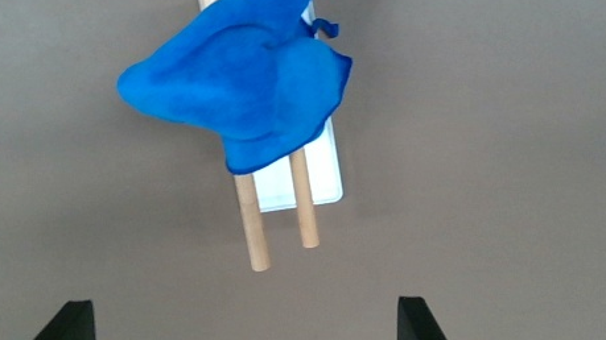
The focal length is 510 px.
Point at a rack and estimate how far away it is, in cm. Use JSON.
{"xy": [320, 175], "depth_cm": 51.9}
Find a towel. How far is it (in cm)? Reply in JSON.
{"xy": [239, 75], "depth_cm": 34.8}
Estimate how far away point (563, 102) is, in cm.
49.5
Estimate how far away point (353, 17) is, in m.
0.492
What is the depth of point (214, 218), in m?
0.541
